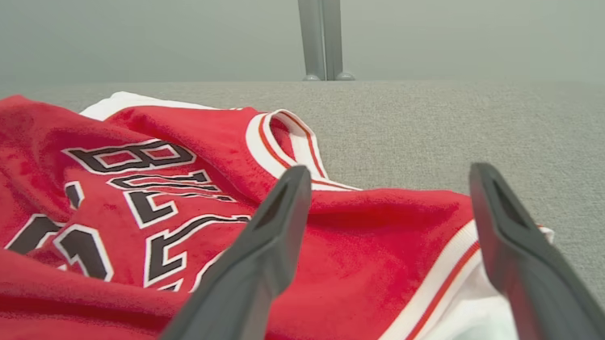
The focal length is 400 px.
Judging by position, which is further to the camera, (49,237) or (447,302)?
(49,237)

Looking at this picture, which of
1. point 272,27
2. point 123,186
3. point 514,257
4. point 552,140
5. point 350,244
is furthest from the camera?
point 272,27

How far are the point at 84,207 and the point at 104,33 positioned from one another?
65.1 centimetres

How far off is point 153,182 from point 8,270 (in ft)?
0.269

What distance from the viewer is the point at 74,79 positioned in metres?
0.850

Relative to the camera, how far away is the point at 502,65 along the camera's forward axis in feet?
2.365

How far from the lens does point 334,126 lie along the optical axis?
35.5 cm

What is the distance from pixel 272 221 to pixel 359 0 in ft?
2.260

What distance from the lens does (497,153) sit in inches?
12.02

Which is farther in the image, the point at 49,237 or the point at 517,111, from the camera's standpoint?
the point at 517,111

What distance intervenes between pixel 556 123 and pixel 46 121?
40.1 centimetres

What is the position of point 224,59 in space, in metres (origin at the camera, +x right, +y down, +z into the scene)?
(-0.148, -0.213, 0.787)

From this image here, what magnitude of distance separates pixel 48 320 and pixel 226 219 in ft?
0.298

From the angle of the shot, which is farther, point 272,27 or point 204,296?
point 272,27

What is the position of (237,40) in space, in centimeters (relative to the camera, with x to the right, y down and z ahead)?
(-11.9, -24.2, 76.2)

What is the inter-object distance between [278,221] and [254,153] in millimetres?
190

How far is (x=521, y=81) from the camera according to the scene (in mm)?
434

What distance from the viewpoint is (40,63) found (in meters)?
0.837

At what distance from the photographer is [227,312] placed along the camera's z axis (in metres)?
0.072

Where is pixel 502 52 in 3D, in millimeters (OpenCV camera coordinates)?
(385, -228, 707)

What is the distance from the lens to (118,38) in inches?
30.99

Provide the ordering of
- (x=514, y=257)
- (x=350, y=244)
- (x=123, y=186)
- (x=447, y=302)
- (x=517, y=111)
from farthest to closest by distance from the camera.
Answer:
(x=517, y=111)
(x=123, y=186)
(x=350, y=244)
(x=447, y=302)
(x=514, y=257)

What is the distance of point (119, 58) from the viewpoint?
0.811 metres
